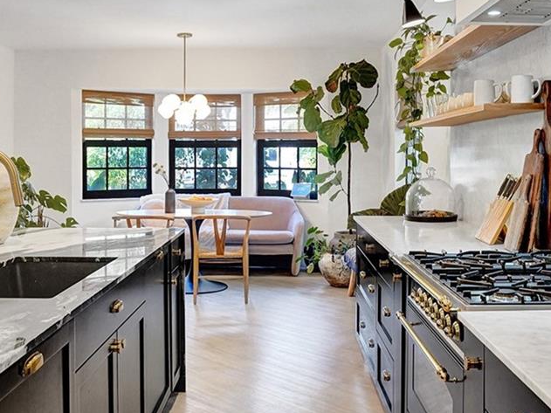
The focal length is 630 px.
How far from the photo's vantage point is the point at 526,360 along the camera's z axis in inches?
49.9

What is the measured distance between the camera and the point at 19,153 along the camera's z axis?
7.55m

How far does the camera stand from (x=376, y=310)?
322 cm

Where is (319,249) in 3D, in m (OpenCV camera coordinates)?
(0.49, 0.45, 7.03)

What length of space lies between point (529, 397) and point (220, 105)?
22.1 ft

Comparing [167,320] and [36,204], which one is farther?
[36,204]

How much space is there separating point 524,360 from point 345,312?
4098 millimetres

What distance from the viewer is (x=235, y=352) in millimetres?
4229

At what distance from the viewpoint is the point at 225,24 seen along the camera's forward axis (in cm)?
584

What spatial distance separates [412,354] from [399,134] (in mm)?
4646

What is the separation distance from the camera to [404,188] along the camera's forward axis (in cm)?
590

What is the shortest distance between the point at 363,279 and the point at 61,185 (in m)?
4.76

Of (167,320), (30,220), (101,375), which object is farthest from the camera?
(30,220)

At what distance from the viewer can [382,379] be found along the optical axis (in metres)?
3.13

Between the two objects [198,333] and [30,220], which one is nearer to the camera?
[198,333]

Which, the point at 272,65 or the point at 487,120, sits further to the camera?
the point at 272,65

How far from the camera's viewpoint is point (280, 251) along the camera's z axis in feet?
22.3

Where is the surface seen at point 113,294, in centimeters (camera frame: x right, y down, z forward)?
(-51, 27, 206)

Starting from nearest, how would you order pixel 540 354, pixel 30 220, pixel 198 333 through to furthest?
pixel 540 354 < pixel 198 333 < pixel 30 220

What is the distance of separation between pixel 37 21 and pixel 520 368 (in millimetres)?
5588

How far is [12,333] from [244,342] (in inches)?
125

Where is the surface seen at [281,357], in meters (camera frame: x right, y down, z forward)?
(0.05, 0.95, 4.13)

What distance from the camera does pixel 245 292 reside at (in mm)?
5719
